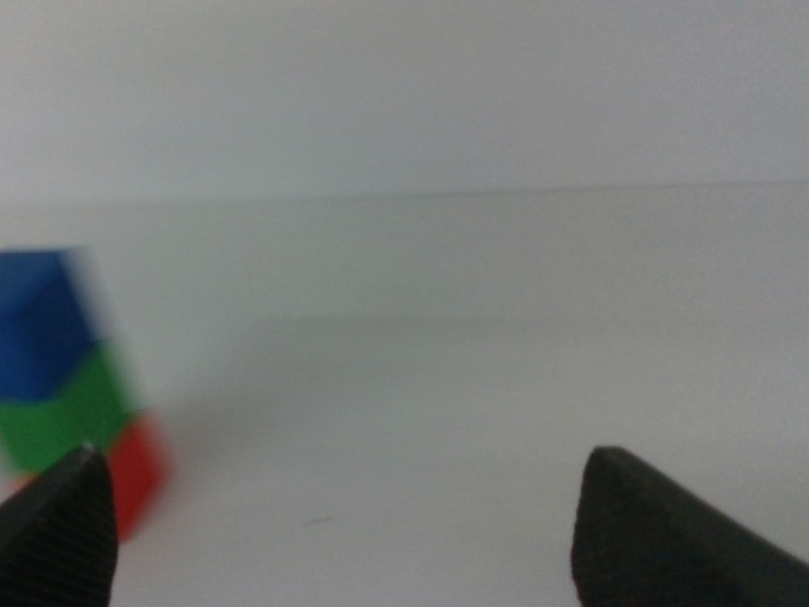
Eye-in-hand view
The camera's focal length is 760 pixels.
[request] If we only count the gripper's forward direction, how far is the blue cube from the fingertips (millimeters)? Leave out the unit.
[reply] 195
